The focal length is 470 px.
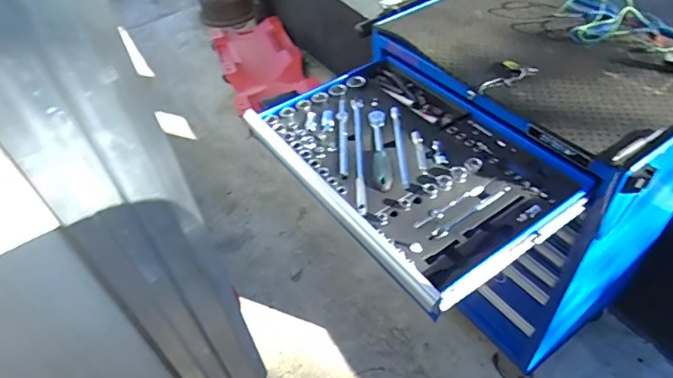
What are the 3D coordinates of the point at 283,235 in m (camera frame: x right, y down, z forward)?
(-0.223, 0.197, 1.995)

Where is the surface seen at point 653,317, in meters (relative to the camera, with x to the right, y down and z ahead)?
(0.992, 0.402, 1.478)

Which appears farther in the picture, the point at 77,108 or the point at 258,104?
the point at 258,104

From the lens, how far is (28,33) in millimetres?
276

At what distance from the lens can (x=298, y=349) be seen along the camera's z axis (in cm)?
167.3

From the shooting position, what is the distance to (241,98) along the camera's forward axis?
8.799ft

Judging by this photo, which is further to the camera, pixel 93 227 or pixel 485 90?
pixel 485 90

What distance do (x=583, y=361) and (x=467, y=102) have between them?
1.025 metres

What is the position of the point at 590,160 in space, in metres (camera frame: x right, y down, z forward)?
(0.448, -0.051, 0.835)

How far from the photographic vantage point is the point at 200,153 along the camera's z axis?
266.5cm

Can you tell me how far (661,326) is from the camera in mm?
1477

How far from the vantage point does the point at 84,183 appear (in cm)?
35.1

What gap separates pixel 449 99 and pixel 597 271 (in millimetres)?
663

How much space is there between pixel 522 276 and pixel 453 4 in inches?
26.40

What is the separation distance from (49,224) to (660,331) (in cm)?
172.6

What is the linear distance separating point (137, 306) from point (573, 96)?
1145 mm

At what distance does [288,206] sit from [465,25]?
47.97 inches

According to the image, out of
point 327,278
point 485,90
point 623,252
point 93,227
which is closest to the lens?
point 93,227

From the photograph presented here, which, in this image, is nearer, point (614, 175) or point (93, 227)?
point (93, 227)

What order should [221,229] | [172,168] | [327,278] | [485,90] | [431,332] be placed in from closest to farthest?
[172,168] < [485,90] < [431,332] < [327,278] < [221,229]

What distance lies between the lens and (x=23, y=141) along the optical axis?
12.03 inches

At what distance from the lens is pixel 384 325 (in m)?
1.739

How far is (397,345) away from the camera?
1.665 meters
